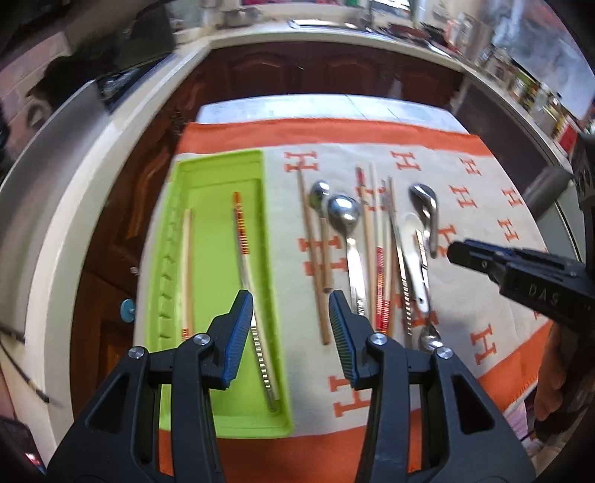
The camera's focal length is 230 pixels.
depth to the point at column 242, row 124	37.4cm.
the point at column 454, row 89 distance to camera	71.9cm.
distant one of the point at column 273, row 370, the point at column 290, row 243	The point at column 290, row 243.
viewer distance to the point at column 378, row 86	76.9cm.
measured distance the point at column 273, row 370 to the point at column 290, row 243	13.7cm.
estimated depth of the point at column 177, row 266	23.1cm.
